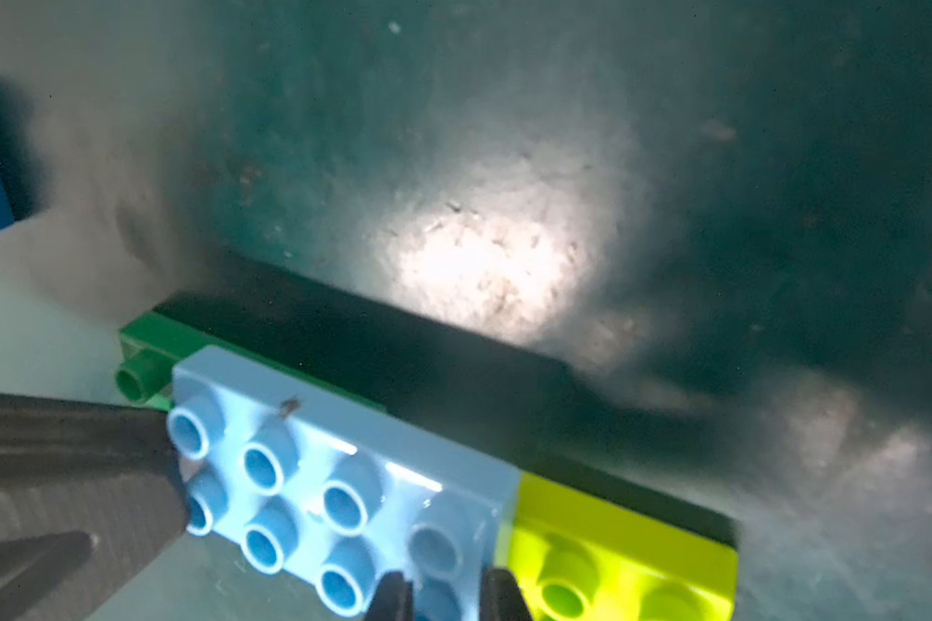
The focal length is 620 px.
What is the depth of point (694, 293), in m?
0.090
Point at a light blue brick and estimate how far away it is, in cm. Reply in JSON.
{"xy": [346, 495], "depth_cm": 10.1}
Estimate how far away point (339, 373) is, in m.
0.129
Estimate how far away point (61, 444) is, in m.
0.106
